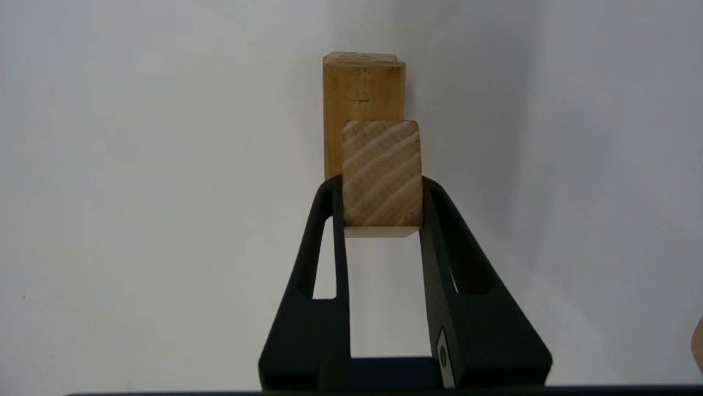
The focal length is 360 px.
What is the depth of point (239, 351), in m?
0.268
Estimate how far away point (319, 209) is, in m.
0.110
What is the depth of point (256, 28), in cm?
16.1
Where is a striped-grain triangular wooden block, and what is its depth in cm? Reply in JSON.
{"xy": [382, 173], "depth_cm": 10.9}
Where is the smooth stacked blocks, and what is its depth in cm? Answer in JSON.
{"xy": [362, 94], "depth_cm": 12.7}
